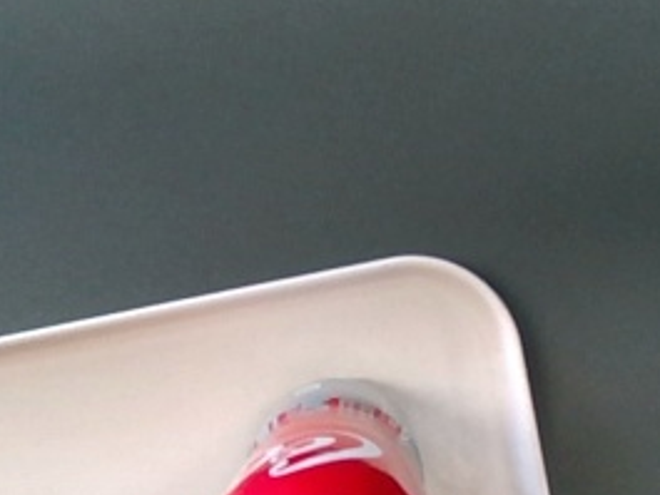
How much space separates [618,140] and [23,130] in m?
0.192

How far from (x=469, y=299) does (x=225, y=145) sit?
93mm

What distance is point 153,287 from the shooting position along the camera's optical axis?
314mm

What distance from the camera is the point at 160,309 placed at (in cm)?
30.7

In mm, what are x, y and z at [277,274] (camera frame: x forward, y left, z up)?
(311, 17, -9)

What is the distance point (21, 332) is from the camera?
0.316 metres

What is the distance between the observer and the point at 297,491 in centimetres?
17.5

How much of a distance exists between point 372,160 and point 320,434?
5.02 inches

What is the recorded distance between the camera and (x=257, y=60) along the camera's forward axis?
318mm

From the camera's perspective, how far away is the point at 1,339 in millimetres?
311

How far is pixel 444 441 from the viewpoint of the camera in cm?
30.1

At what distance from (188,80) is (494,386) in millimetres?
139

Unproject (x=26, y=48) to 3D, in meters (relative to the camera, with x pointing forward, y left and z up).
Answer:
(0.325, 0.099, 0.064)

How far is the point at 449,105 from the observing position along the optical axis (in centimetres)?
31.2

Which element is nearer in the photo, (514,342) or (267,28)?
(514,342)

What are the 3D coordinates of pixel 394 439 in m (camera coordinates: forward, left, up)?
(0.238, -0.016, -0.049)

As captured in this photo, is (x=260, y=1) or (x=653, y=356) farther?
(x=260, y=1)

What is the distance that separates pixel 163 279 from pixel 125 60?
72mm

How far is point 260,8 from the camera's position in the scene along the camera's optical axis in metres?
0.320

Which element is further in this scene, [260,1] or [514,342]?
[260,1]

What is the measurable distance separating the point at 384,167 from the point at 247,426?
0.308 ft
